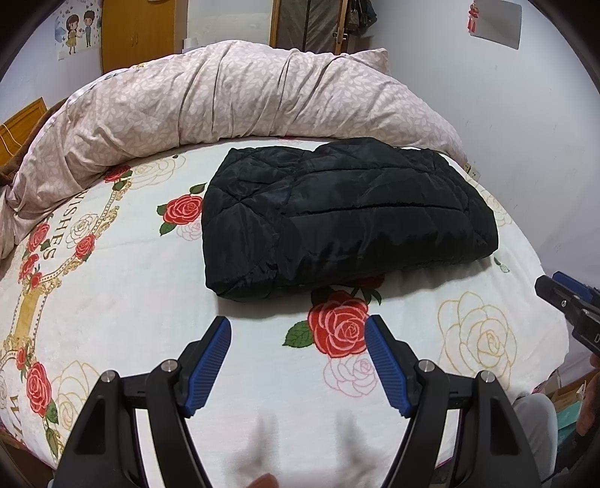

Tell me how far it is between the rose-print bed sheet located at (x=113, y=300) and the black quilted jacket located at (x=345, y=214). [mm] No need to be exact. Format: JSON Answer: {"estimate_mm": 363}
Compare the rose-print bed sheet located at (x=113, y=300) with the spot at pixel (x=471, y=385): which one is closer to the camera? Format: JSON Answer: {"estimate": "spot at pixel (x=471, y=385)"}
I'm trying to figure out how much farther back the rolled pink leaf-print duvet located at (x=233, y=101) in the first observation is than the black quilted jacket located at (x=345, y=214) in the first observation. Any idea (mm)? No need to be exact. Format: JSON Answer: {"estimate_mm": 249}
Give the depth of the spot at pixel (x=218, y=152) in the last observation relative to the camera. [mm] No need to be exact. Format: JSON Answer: {"estimate_mm": 552}
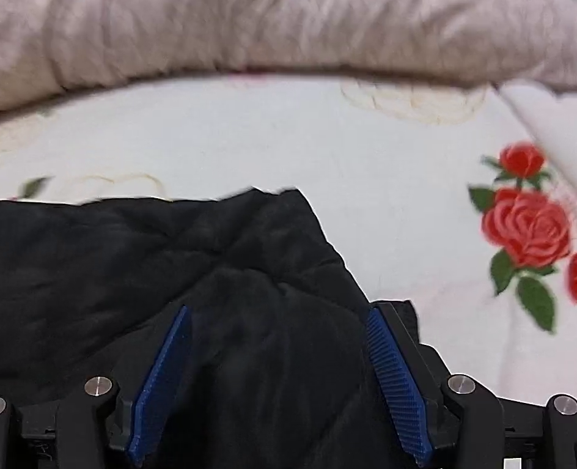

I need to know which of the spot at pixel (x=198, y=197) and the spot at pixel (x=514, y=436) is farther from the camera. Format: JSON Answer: {"estimate": "spot at pixel (x=198, y=197)"}
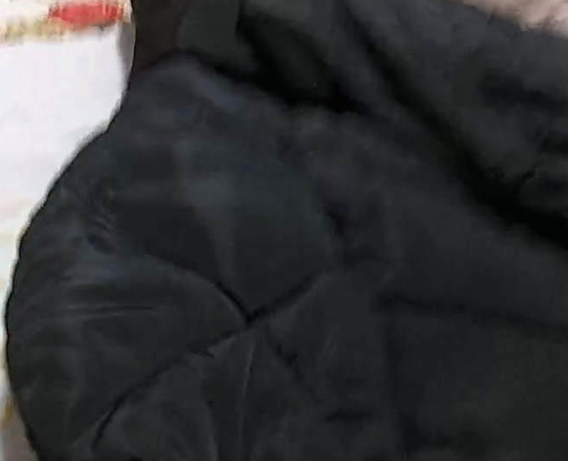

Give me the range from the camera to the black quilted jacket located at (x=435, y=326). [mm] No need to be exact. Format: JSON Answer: {"estimate_mm": 187}
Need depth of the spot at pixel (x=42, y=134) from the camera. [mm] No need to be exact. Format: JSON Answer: {"estimate_mm": 260}
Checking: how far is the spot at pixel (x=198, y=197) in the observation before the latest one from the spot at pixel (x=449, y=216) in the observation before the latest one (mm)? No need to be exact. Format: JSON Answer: {"estimate_mm": 216}
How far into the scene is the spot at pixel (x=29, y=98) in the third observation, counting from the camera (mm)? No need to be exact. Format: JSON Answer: {"estimate_mm": 284}
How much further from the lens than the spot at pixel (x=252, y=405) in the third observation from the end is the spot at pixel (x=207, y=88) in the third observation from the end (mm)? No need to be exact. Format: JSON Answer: {"estimate_mm": 261}
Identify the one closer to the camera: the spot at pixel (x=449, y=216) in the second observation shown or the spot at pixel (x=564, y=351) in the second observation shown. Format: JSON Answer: {"estimate": "spot at pixel (x=564, y=351) in the second observation shown"}
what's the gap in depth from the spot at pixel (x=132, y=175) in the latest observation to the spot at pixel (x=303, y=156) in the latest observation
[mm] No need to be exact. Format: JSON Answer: {"estimate_mm": 43}
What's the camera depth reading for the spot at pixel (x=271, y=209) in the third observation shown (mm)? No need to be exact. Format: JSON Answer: {"estimate_mm": 194}
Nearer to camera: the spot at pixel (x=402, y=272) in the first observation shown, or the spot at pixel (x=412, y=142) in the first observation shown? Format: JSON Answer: {"estimate": "spot at pixel (x=402, y=272) in the first observation shown"}
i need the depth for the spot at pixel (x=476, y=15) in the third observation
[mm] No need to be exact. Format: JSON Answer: {"estimate_mm": 320}
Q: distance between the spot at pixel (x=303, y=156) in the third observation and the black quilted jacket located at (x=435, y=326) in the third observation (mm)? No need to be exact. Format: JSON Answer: {"estimate_mm": 92}
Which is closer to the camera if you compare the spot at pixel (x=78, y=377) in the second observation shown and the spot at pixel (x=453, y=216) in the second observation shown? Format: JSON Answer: {"estimate": "spot at pixel (x=78, y=377) in the second observation shown"}
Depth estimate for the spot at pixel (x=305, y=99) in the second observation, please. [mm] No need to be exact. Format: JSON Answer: {"estimate_mm": 439}
